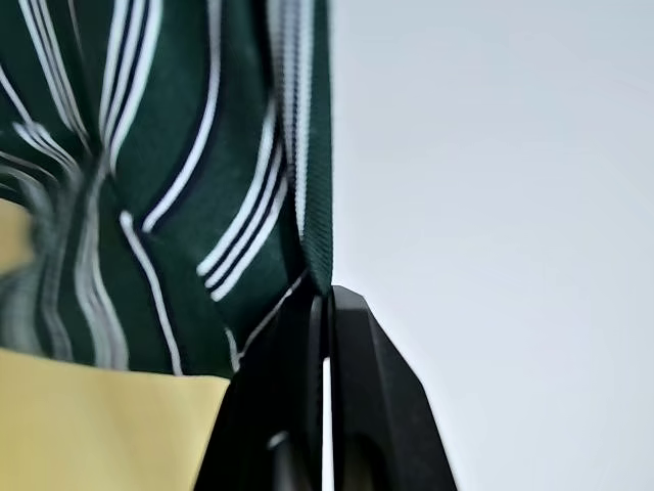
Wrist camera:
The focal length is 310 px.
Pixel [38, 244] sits 16 cm from the camera.
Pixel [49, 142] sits 15 cm from the camera.
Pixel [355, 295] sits 8 cm from the camera.
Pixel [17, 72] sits 15 cm from the camera.
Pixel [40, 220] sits 16 cm from the camera.
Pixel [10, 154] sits 16 cm from the camera.
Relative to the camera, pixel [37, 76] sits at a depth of 15 cm.
